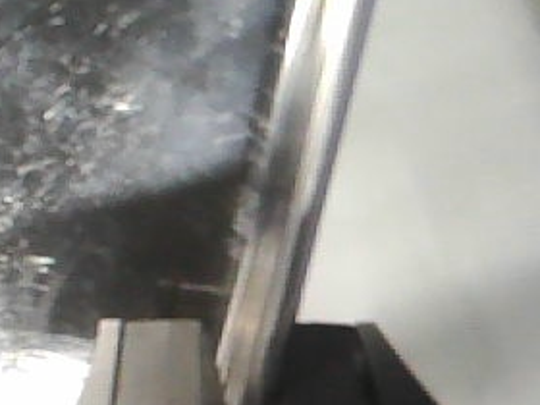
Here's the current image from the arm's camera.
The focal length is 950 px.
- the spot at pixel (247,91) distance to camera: 136 millimetres
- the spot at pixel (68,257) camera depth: 140 millimetres
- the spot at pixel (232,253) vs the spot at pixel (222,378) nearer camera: the spot at pixel (222,378)
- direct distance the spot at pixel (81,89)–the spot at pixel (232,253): 33 millimetres
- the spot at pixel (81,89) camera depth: 139 millimetres
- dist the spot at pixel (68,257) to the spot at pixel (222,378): 39 millimetres
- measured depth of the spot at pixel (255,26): 135 millimetres
